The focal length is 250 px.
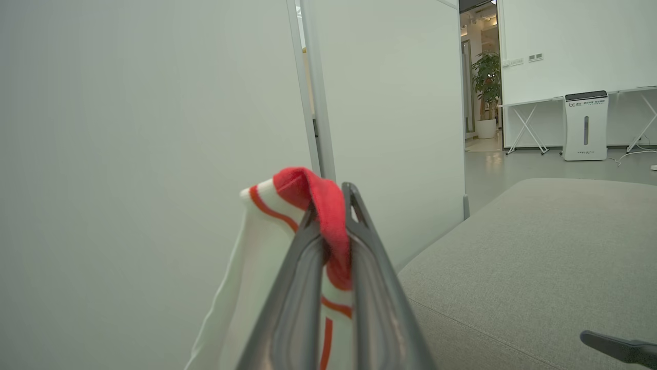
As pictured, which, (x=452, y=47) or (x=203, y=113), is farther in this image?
(x=452, y=47)

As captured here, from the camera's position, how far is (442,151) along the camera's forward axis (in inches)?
44.95

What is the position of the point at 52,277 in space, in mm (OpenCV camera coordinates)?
(-450, 160, 381)

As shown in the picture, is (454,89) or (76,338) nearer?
(76,338)

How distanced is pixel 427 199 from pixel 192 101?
93.9 cm

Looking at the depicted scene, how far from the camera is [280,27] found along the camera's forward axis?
614 mm

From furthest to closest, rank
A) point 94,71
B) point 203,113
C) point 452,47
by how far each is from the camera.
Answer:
point 452,47, point 203,113, point 94,71

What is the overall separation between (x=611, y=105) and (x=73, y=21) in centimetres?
376.8

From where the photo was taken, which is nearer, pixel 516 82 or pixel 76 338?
pixel 76 338

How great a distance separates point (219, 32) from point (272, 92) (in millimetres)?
163

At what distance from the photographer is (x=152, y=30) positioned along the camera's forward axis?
0.448 meters

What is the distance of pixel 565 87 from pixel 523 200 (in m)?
2.856

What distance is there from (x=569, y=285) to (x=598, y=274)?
0.223ft

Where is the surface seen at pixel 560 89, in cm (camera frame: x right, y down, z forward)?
(253.6, -98.5, 268.2)

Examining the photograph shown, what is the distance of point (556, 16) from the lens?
8.352 feet

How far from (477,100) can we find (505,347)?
5018 millimetres

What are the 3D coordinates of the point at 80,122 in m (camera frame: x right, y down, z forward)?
(-0.409, -0.092, 0.396)

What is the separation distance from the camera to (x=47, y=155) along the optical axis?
14.67 inches

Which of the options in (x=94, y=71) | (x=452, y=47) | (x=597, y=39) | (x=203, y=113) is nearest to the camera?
(x=94, y=71)

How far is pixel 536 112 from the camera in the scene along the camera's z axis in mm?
2971

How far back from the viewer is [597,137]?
7.407 ft

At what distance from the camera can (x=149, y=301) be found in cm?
47.7

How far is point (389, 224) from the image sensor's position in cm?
93.4
